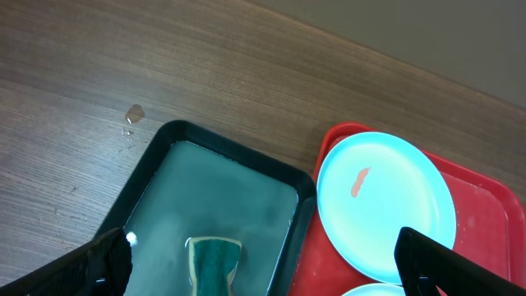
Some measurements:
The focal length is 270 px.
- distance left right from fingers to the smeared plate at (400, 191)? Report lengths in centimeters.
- right 18.3 centimeters
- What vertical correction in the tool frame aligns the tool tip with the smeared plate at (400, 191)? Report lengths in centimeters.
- down 13.5 centimeters
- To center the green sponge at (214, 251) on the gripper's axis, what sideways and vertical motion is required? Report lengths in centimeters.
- left 4.8 centimeters, then down 13.8 centimeters
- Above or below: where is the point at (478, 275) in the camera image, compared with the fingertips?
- below
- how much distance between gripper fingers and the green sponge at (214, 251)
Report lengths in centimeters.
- ~19.1 centimeters
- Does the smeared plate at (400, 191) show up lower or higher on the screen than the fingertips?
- higher
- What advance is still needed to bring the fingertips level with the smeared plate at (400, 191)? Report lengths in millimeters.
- ~221 millimeters
